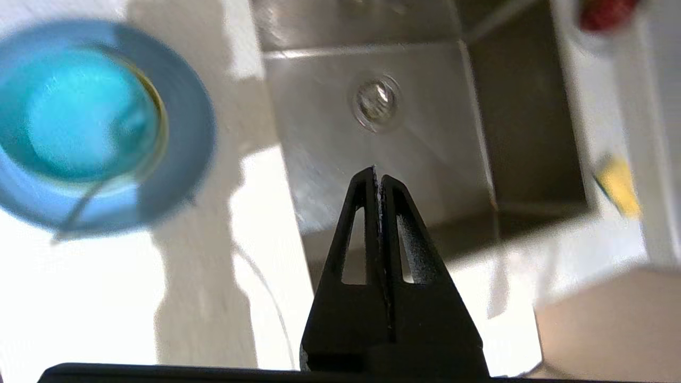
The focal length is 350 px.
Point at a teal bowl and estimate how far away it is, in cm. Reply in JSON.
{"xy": [79, 110], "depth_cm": 32.3}
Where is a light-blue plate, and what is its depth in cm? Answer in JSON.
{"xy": [119, 209], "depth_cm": 32.5}
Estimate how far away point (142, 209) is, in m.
0.331
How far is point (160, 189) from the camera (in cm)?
34.0
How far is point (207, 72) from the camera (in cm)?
37.3
